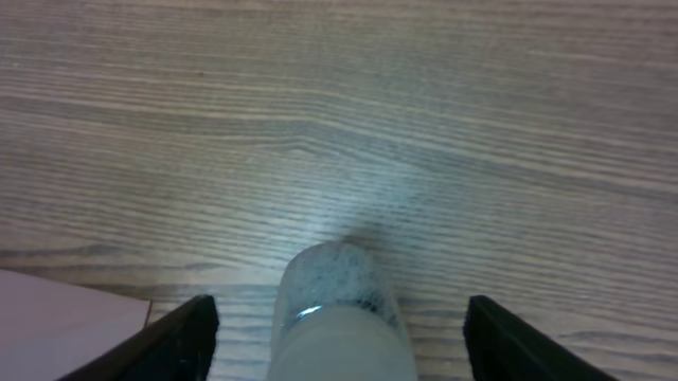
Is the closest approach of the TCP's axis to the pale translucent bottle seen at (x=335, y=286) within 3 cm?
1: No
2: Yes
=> 2: Yes
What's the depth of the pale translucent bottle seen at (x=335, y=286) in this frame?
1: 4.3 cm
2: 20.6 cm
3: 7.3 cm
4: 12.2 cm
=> 4: 12.2 cm
